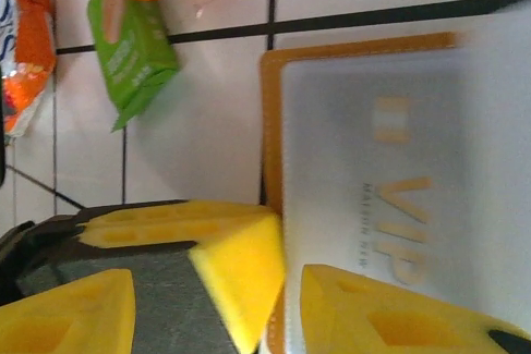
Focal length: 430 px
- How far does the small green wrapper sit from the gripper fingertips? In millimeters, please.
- That's about 118 mm.
